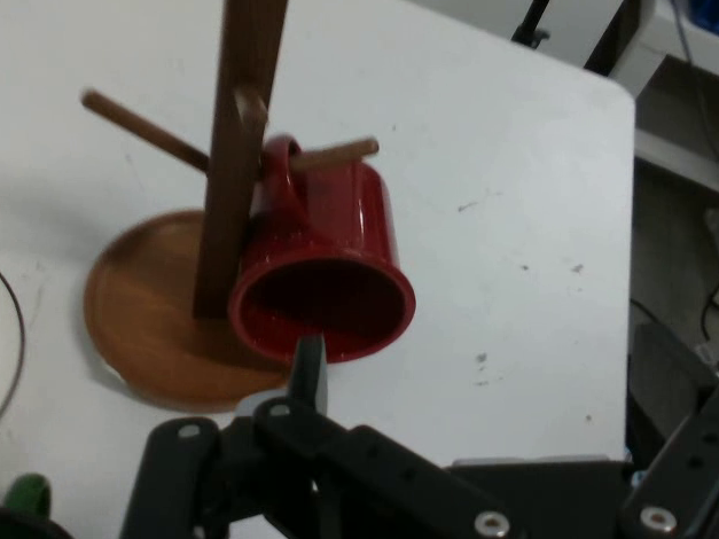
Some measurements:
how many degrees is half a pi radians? Half a pi radians is 90 degrees.
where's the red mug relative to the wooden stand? It's hanging by its handle on one of the stand's pegs.
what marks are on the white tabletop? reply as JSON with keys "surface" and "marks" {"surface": "white tabletop", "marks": "small dark specks and scuffs"}
For the red mug at pixel [336, 270] and the tree at pixel [240, 154], whose distance to the camera is larger? Format: JSON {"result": "red mug"}
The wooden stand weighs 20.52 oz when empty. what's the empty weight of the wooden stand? The wooden stand weighs 20.52 oz empty.
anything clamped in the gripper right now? nothing that I can see
